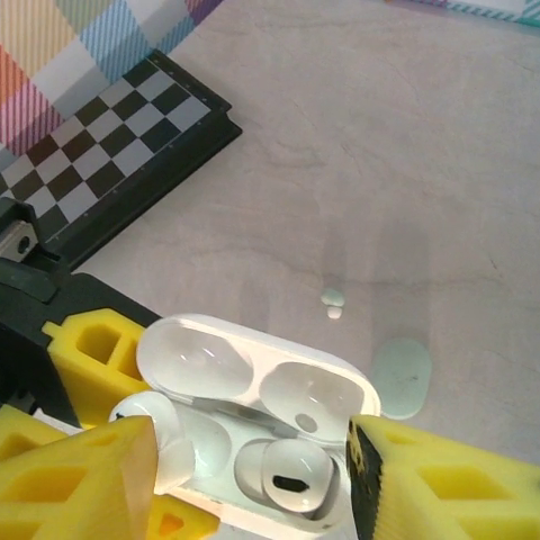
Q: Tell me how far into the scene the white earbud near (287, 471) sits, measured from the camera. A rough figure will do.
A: 4 in from the camera.
